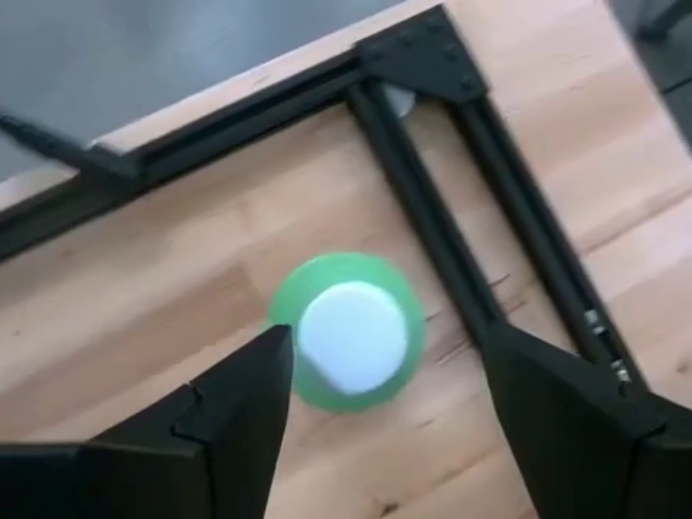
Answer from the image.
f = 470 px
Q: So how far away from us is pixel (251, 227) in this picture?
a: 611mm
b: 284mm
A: b
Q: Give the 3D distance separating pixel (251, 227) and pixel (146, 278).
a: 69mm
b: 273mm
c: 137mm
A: a
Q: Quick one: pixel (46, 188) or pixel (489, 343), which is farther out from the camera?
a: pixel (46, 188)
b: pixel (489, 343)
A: a
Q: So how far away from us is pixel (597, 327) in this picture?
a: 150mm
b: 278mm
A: b
